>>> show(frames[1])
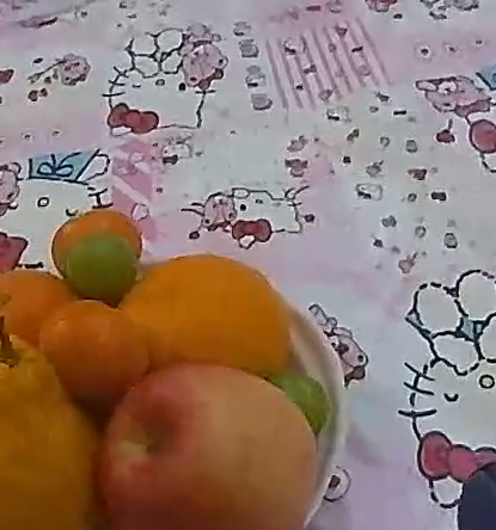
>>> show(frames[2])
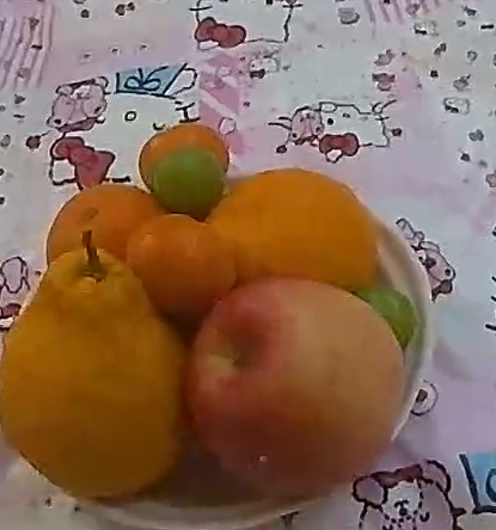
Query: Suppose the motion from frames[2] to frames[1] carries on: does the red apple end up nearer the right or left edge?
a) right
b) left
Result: b
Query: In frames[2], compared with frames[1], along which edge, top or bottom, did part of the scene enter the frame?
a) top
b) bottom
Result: b
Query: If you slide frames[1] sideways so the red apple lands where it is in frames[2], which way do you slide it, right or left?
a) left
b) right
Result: b
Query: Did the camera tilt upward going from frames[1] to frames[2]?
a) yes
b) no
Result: b
